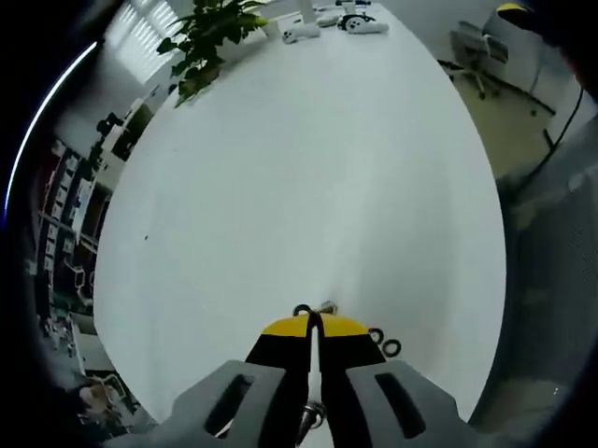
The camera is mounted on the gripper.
How far away from the viewer does the washer at (391, 347) sit? Round it. 0.15m
Which one is more in the foreground, pixel (455, 346) or pixel (165, 259)? Pixel (455, 346)
how far apart pixel (165, 259) and the washer at (391, 347)
Round it. 0.36m
what depth is pixel (298, 209) at
Round it. 0.23m
How far does the camera sit from pixel (439, 363)? Round it. 0.13m
Would you say pixel (419, 128) is behind pixel (181, 203), depth-wise, from the camera's view? No
If I drew a straight line from pixel (181, 203) to pixel (439, 363), how long would it be? Round it. 0.44m
